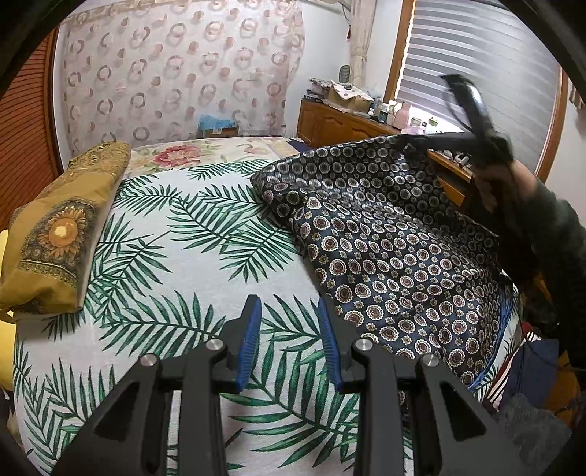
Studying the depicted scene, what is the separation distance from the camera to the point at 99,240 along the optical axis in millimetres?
187

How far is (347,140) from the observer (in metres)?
1.631

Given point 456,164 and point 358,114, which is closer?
point 456,164

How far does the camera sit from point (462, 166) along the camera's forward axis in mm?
996

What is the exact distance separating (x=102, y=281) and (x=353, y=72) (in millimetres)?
2352

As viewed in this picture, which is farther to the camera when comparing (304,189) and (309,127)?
(309,127)

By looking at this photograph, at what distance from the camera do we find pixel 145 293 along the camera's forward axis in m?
0.160

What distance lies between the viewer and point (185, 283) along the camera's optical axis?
0.582 feet

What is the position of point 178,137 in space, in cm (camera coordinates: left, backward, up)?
(100.1, -166.3, 94.7)

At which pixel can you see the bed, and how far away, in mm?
(220, 278), 189 mm

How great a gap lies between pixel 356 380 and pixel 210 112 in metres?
2.126

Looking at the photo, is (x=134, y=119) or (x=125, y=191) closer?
(x=125, y=191)

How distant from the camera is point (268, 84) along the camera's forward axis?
5.534ft

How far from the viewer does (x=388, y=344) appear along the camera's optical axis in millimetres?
155

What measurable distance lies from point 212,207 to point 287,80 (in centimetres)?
209.2

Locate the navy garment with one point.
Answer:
(385, 249)

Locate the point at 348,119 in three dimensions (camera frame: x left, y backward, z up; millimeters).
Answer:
(-450, -1550, 981)

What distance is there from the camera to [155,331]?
138mm

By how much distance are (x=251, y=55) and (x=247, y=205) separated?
1.981 meters
